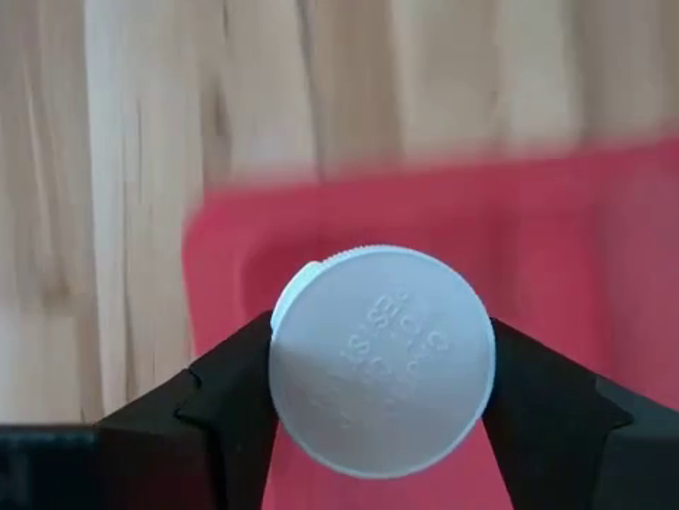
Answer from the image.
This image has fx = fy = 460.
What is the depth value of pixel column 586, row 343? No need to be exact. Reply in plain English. About 21cm from the camera.
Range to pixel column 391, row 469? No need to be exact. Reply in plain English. 9cm.
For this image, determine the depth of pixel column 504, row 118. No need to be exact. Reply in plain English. About 21cm from the camera.
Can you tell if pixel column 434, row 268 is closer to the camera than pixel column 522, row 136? yes
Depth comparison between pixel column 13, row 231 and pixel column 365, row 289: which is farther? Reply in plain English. Pixel column 13, row 231 lies farther out.
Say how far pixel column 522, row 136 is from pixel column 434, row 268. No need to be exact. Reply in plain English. I'd say 16cm.
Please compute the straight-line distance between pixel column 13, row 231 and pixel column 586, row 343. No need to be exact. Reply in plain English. Approximately 25cm.
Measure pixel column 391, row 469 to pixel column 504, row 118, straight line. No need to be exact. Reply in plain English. Looks like 18cm.
